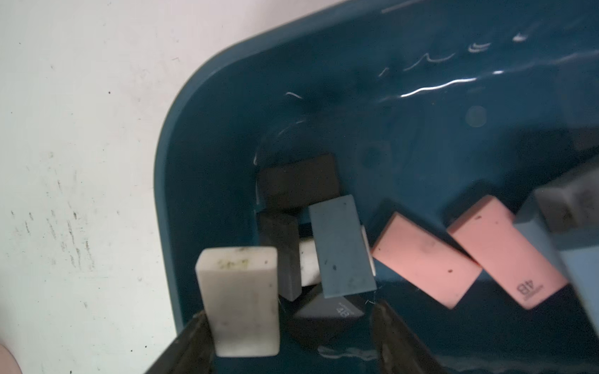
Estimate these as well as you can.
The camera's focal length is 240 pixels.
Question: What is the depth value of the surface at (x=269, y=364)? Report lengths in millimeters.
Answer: Around 130 mm

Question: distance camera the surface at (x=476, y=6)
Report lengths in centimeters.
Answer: Around 7.3 cm

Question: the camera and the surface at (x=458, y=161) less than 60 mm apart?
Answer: No

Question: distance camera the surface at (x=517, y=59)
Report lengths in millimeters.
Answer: Around 104 mm

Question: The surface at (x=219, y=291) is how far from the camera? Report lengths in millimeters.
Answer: Around 79 mm

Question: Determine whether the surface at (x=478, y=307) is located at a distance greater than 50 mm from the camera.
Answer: Yes

